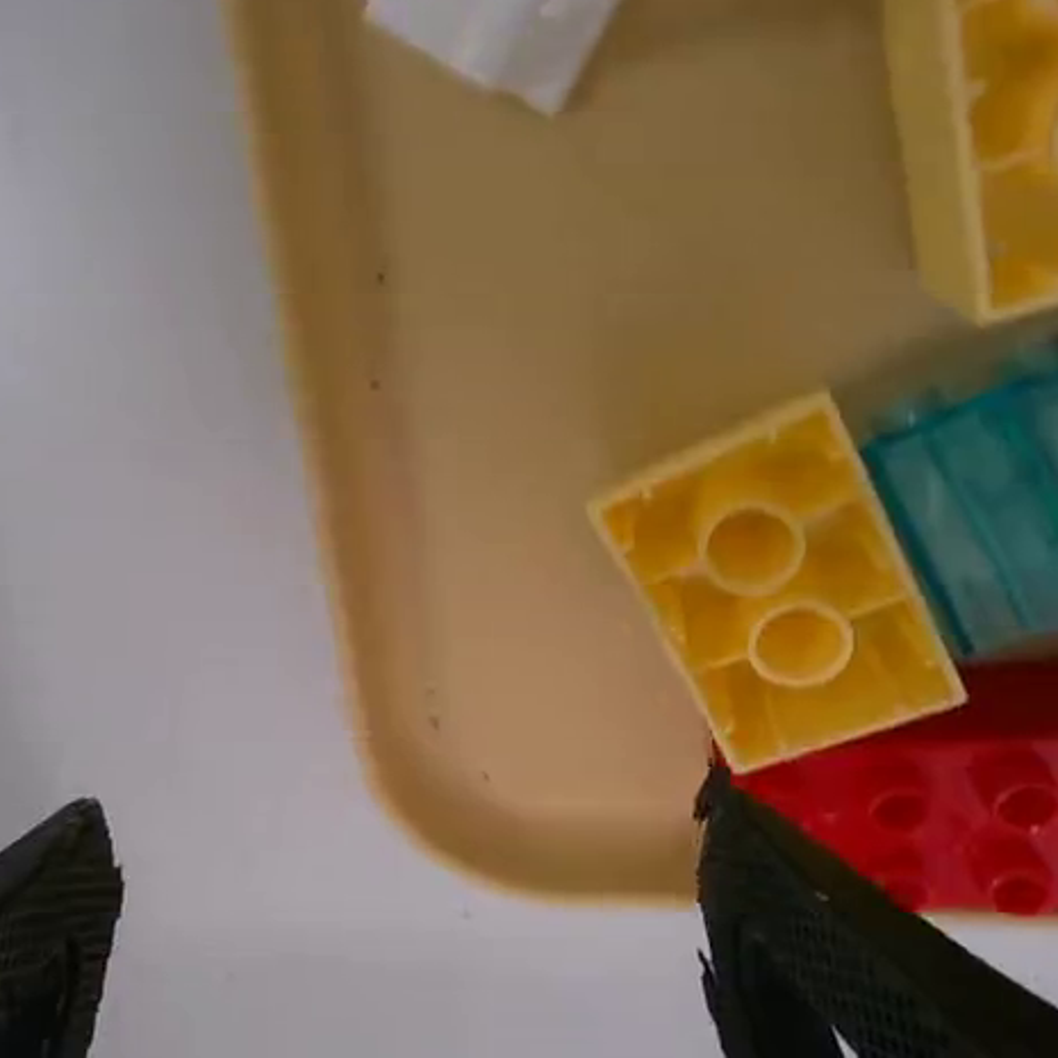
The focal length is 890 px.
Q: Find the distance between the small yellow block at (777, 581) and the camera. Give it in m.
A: Depth: 0.116 m.
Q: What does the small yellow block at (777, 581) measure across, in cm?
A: Roughly 3.2 cm.
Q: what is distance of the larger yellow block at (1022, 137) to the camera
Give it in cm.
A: Around 9.2 cm.
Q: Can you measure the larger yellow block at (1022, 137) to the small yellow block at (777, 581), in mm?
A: Around 56 mm.
